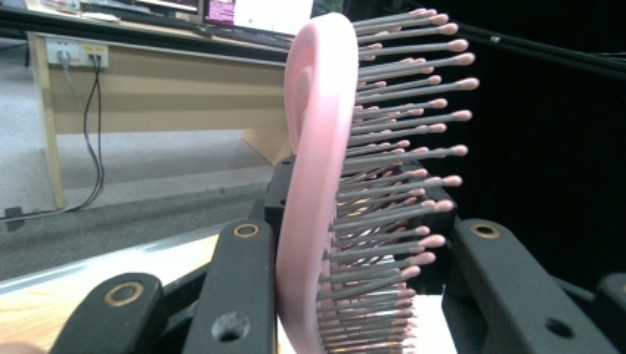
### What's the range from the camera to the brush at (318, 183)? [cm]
Approximately 6.4 cm.

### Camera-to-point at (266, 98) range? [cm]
Approximately 166.9 cm.

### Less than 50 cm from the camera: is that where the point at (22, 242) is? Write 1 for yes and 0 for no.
0

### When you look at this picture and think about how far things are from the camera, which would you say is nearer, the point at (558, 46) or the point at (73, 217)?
The point at (558, 46).

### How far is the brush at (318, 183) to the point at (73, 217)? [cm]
Approximately 158.6 cm.

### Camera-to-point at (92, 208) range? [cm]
Approximately 136.7 cm.

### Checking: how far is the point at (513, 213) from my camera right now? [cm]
Approximately 107.5 cm.

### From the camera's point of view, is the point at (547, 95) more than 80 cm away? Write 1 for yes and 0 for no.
1

